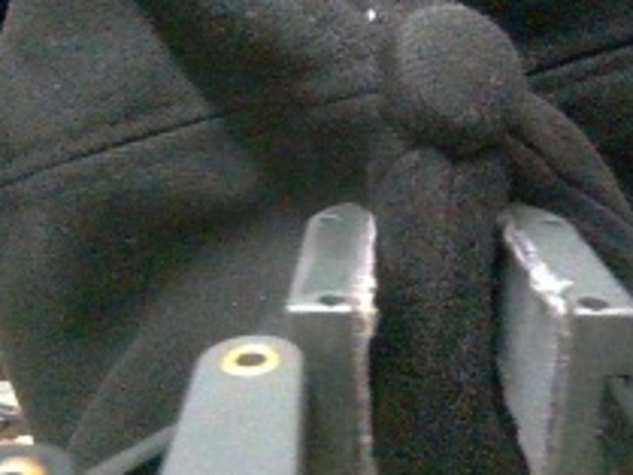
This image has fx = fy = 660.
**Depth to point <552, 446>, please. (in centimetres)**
It's 8.1 centimetres away.

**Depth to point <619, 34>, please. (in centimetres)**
It's 16.0 centimetres away.

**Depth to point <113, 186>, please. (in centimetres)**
It's 15.7 centimetres away.

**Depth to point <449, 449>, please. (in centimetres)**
It's 9.8 centimetres away.

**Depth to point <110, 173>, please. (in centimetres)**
It's 15.8 centimetres away.

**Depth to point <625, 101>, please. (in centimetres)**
It's 15.8 centimetres away.

